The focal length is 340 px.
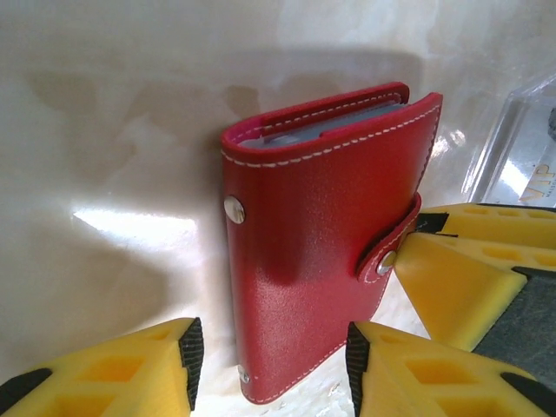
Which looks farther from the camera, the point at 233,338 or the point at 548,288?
the point at 233,338

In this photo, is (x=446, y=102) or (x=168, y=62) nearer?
(x=168, y=62)

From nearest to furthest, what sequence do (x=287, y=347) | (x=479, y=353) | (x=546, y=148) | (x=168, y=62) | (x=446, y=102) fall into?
1. (x=168, y=62)
2. (x=479, y=353)
3. (x=287, y=347)
4. (x=446, y=102)
5. (x=546, y=148)

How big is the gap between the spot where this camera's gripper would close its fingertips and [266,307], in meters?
0.009

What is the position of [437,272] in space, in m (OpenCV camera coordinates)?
(0.052, 0.019, 0.106)

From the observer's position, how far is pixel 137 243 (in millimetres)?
81

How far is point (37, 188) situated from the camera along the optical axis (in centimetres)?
6.2

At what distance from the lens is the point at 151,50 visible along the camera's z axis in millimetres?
62

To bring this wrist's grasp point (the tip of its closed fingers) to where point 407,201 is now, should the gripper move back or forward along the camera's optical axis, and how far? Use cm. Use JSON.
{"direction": "forward", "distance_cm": 2.1}

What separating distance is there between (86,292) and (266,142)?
54 millimetres

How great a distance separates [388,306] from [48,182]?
207 mm

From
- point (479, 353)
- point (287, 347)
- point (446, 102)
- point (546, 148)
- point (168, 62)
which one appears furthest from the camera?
point (546, 148)

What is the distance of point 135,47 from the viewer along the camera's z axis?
6.0 cm

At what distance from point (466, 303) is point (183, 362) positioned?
0.078 m

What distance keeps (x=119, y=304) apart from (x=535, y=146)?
220mm

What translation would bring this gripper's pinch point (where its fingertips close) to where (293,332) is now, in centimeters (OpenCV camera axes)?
(0.6, 0.6, 2.0)

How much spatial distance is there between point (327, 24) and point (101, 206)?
68 millimetres

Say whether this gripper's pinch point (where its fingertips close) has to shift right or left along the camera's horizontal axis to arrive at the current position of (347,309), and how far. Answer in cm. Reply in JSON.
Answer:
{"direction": "right", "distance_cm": 2.8}

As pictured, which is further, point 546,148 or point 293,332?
point 546,148

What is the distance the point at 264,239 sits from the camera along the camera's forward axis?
84mm

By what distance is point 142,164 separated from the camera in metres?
0.072

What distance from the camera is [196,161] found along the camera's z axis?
8.0 centimetres

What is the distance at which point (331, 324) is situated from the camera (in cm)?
12.7

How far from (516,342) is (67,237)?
11.3 cm

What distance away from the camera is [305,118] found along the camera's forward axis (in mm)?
88

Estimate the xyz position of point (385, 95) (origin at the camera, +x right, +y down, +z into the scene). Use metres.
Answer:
(0.035, -0.036, 0.105)

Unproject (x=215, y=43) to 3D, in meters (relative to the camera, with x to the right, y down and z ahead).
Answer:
(-0.012, -0.034, 0.069)
